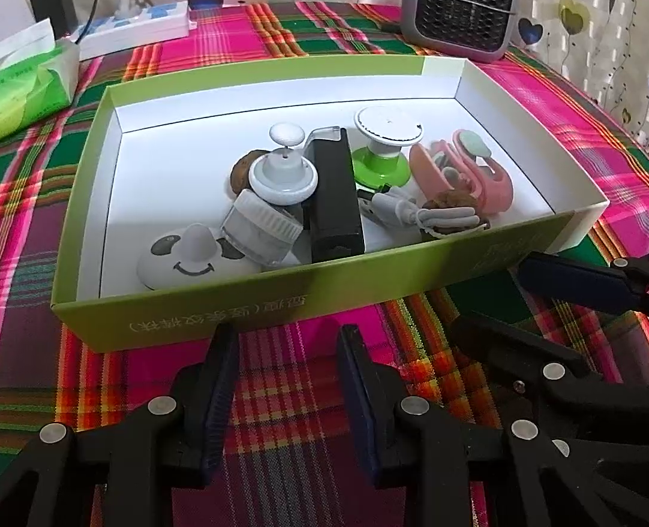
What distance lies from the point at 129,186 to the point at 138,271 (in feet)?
0.24

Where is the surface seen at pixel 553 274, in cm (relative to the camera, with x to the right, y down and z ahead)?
(9.8, 0.6, 13.6)

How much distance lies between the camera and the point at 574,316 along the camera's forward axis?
0.15 metres

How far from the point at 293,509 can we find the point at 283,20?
433mm

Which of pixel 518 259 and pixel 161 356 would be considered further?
pixel 518 259

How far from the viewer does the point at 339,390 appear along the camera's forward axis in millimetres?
121

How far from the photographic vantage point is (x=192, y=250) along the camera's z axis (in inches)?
4.68

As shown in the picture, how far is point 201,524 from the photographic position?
0.09 metres

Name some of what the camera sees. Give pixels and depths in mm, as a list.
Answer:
- panda-face gadget (191,256): 118 mm
- black block (335,199): 136 mm
- white power strip (137,26): 279 mm
- green tissue pack (5,98): 176 mm
- black charger (53,5): 232 mm
- pink holder (460,175): 168 mm

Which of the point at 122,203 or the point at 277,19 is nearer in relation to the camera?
the point at 122,203

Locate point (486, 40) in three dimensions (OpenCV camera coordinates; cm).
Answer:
(16.7, -21.6, 29.2)

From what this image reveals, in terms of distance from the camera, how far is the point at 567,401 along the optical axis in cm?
7.8

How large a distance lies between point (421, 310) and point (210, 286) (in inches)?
3.27

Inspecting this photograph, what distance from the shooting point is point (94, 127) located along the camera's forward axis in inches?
5.85

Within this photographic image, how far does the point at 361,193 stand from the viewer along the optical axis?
160mm

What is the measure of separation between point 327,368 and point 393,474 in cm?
5.9

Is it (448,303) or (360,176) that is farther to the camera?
(360,176)

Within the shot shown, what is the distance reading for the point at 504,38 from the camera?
0.944 ft
